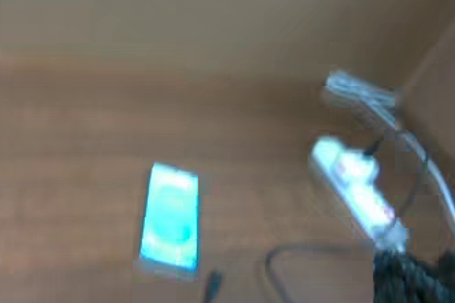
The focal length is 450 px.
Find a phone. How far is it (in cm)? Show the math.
Pixel: (168, 235)
Endpoints: (143, 216), (196, 222)
Span in the image = √((196 - 143)² + (222 - 216)²) = 53 px
Actual span ≈ 6.8 cm
Depth = focal length · actual span / span in the image = 450 · 6.8 / 53 = 57.7 cm
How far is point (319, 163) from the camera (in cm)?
75.7
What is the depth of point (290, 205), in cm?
65.1
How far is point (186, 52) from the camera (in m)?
0.816
